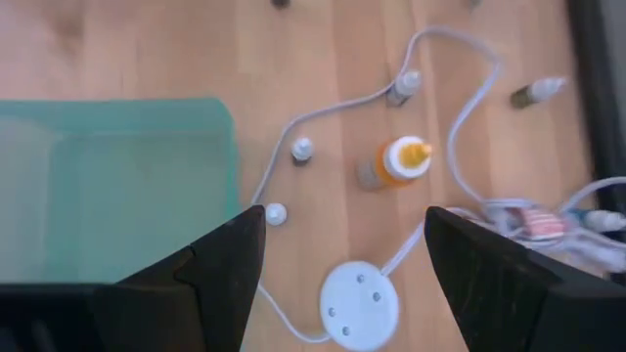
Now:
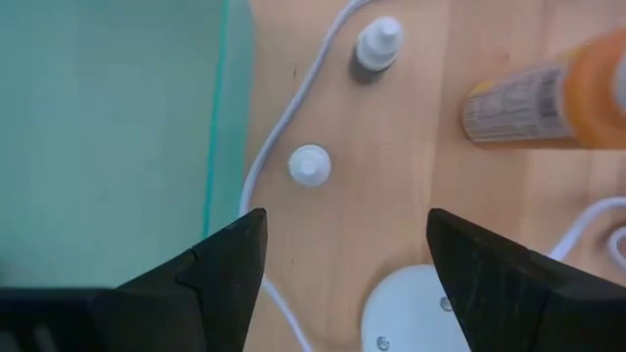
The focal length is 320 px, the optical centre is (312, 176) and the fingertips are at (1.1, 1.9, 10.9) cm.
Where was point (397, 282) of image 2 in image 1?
[338, 273]
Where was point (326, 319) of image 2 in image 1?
[298, 302]
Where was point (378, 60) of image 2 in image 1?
[302, 156]
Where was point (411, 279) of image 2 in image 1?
[346, 270]
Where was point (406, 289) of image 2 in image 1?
[343, 276]
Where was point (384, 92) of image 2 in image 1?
[312, 169]
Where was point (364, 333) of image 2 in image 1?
[321, 308]
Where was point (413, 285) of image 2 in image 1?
[347, 273]
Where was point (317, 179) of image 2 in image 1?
[280, 221]
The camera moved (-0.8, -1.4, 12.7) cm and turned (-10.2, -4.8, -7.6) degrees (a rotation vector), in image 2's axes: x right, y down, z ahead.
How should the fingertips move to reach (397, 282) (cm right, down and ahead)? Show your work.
Same point in image 1: (338, 273)
Lens distortion: small
With the camera's turn undone = (338, 273) rotated by (10.2, 4.8, 7.6) degrees = (355, 218)
Disparity in y = 218 - 282 = -64 px
Pixels from centre = 218 - 176 = 42 px
Depth = (focal length × move down - pixels from centre × move ahead) / disparity = (320 × (-1.4) - 42 × 12.7) / (-64) = (-448 - 533.4) / (-64) = -981.4 / (-64) = 15.3 cm
Right of the camera = (x - centre x) × depth / focal length = (397 - 312) × 15.3 / 320 = 4.1 cm
Down from the camera = (y - centre y) × depth / focal length = (282 - 176) × 15.3 / 320 = 5.1 cm
Offset = (right, down, depth) - fingertips = (4.1, 5.1, 15.3) - (1.1, 1.9, 10.9) = (3.0, 3.2, 4.4) cm
Would closing now pinch that exact spot? no
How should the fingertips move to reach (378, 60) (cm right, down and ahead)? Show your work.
Same point in image 1: (302, 156)
Lens distortion: small
With the camera's turn undone = (302, 156) rotated by (10.2, 4.8, 7.6) degrees = (336, 98)
Disparity in x = 336 - 378 = -42 px
Pixels from centre = 336 - 312 = 24 px
Depth = (focal length × move right - pixels from centre × move ahead) / disparity = (320 × (-0.8) - 24 × 12.7) / (-42) = (-256 - 304.8) / (-42) = -560.8 / (-42) = 13.4 cm
Right of the camera = (x - centre x) × depth / focal length = (378 - 312) × 13.4 / 320 = 2.8 cm
Down from the camera = (y - centre y) × depth / focal length = (60 - 176) × 13.4 / 320 = -4.9 cm
Offset = (right, down, depth) - fingertips = (2.8, -4.9, 13.4) - (1.1, 1.9, 10.9) = (1.7, -6.8, 2.5) cm
Would closing now pinch that exact spot? no
